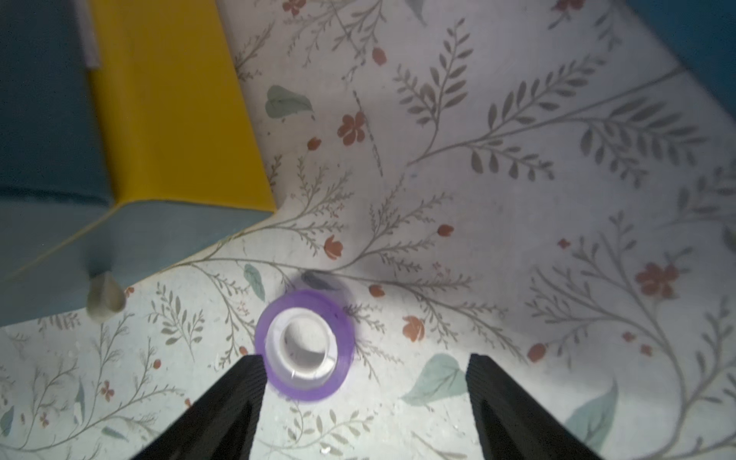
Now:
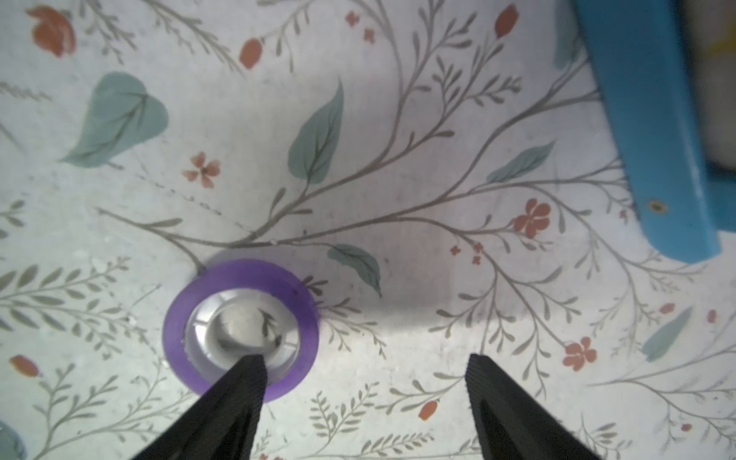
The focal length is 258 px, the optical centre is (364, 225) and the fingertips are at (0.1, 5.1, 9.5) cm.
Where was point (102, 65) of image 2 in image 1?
[435, 348]
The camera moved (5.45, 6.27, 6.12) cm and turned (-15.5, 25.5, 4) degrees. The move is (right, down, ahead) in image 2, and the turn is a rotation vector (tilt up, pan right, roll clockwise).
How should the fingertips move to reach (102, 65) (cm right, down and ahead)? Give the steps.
Match in image 1: (435, 348)
Lens distortion: small
Without the rotation = (435, 348) rotated by (15.5, -25.5, -4) degrees = (322, 267)
Shift in x = 322 - 102 = 220 px
Pixels from centre = 322 - 364 = -42 px
Depth = (focal length * move right - pixels from centre * move ahead) / shift = (258 * 5.45 - (-42) * 6.12) / 220 = (1406.1 - (-257.04)) / 220 = 1663.14 / 220 = 7.6 cm
Right of the camera ≈ -7.8 cm
Down from the camera ≈ -4.4 cm
Offset = (right, down, depth) - fingertips = (-7.8, -4.4, 7.6) - (0.1, 5.1, 9.5) = (-7.9, -9.5, -1.9) cm
Between the fingers? no
